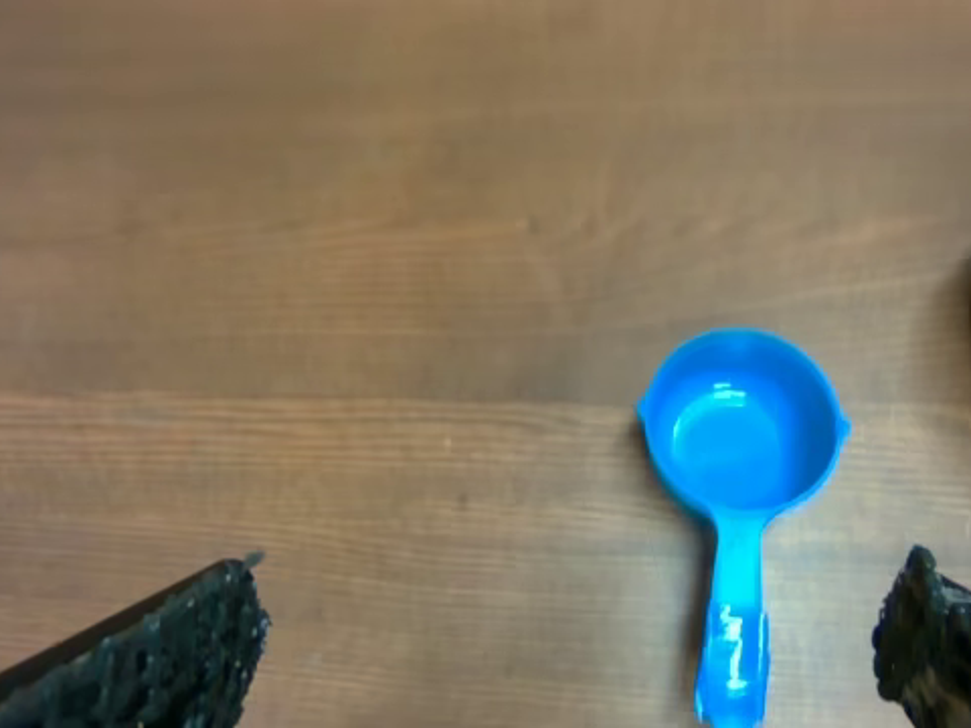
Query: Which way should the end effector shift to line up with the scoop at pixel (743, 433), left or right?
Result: right
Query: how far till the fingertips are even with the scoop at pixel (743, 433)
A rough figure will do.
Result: 22 cm
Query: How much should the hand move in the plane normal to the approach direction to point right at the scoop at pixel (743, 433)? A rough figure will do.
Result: right by 8 cm; down by 11 cm
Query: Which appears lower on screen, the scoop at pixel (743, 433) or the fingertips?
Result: the fingertips
